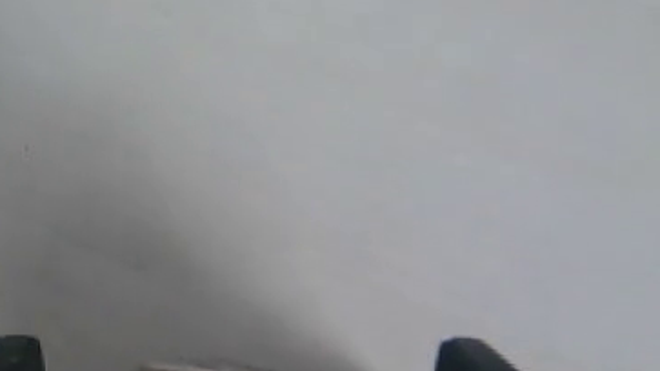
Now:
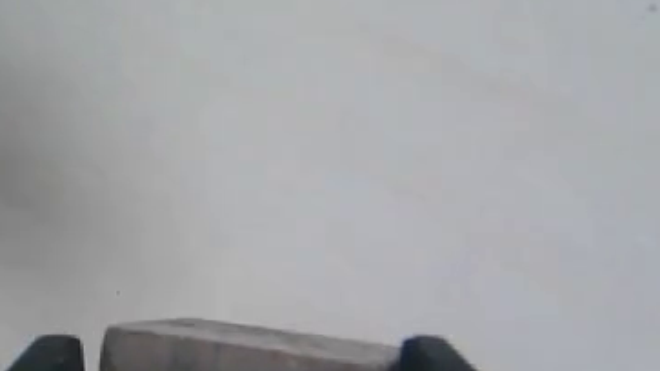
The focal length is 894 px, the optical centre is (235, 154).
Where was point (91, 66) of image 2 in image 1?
[161, 77]
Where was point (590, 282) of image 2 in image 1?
out of view
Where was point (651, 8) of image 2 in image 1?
out of view
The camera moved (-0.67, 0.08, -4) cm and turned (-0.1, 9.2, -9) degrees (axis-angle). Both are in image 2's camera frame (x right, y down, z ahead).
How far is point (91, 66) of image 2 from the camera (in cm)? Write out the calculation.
Match in image 1: (161, 77)
Lens distortion: small
Corrected for the turn = (161, 77) rotated by (0.1, -9.2, 9) degrees = (27, 51)
Shift in x = 27 - 91 = -64 px
Pixels from centre = 27 - 235 = -208 px
Depth = (focal length * move right - pixels from centre * move ahead) / shift = (894 * (-0.67) - (-208) * (-4)) / (-64) = (-598.98 - 832) / (-64) = -1430.98 / (-64) = 22.4 cm
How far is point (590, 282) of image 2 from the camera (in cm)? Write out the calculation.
Match in image 1: out of view, so can't triangulate
Estimated depth ≈ 20.8 cm
